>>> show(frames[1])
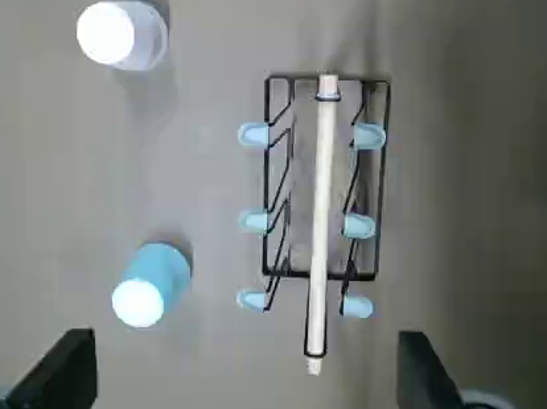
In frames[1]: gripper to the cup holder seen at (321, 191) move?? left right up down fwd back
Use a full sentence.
My fingers reach the cup holder seen at (321, 191) once I move 3.9 cm to the right, 0.4 cm up and 24.6 cm forward.

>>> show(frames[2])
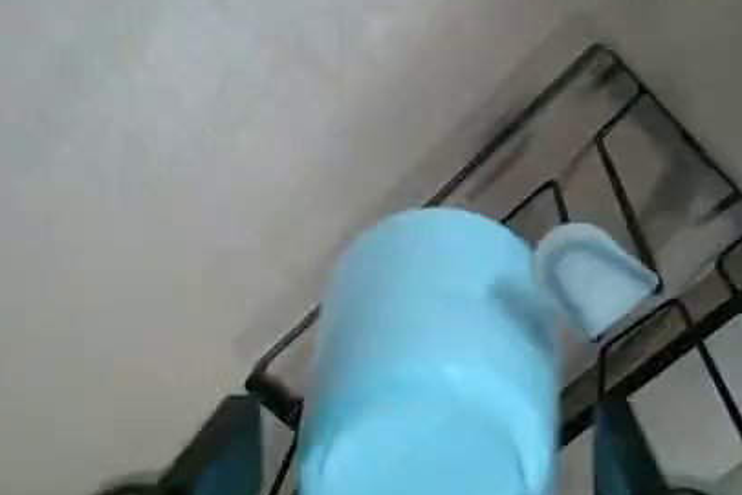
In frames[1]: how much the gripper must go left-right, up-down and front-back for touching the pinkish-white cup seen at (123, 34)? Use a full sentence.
Measured from the fingertips in the gripper frame, the pinkish-white cup seen at (123, 34) lies 14.3 cm to the left, 13.8 cm up and 34.7 cm forward.

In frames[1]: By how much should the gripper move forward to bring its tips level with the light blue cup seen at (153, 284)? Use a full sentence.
The remaining forward travel before the fingers are even with the light blue cup seen at (153, 284) is 36.0 cm.

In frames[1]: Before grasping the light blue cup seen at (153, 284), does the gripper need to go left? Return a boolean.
True

